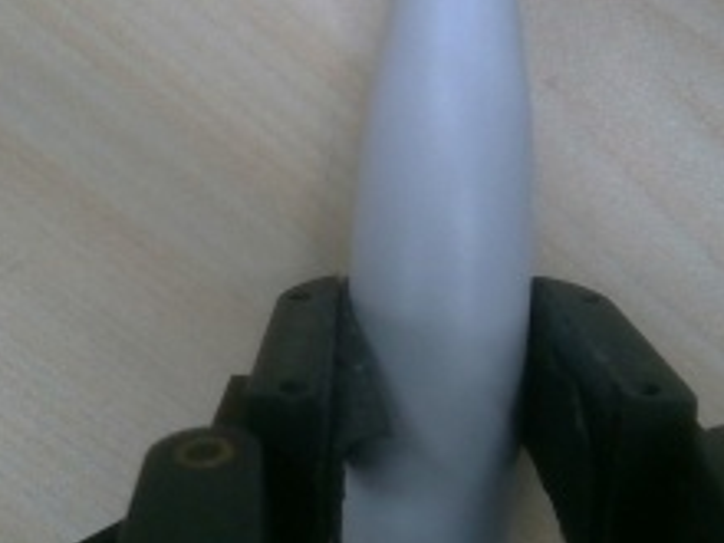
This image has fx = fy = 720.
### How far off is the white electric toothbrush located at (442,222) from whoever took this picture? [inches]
3.2 inches.

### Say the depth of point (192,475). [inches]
2.6 inches.

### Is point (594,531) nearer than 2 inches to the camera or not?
No.

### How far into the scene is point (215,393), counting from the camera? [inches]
4.7 inches.

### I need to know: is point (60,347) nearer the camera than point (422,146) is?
No.

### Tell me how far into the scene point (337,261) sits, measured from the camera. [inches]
4.6 inches.

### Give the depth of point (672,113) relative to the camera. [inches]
4.4 inches.

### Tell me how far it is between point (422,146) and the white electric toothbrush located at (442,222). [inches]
0.3 inches.

